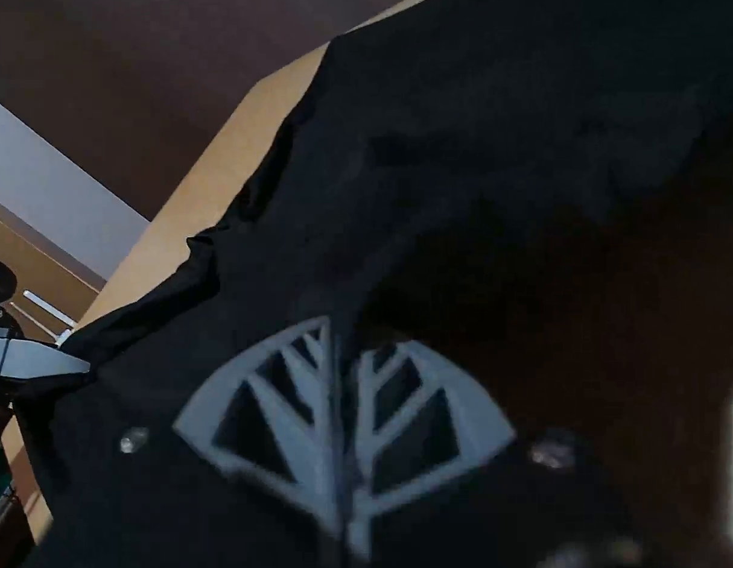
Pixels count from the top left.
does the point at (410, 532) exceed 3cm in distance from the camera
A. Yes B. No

A

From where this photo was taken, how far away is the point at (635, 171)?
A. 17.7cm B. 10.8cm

A

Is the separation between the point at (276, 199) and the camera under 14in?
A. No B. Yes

A

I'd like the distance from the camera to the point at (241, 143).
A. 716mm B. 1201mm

A

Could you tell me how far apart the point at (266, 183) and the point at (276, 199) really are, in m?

0.031m

